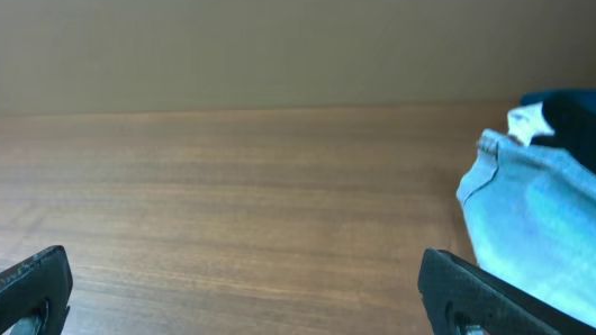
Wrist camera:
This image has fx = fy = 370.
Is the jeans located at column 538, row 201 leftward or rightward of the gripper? Right.
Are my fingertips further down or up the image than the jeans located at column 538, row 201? Down.
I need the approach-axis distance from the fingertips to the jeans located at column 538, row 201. About 0.153 metres.
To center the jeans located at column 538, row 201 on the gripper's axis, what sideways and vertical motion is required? 0.211 metres to the right, 0.088 metres down.
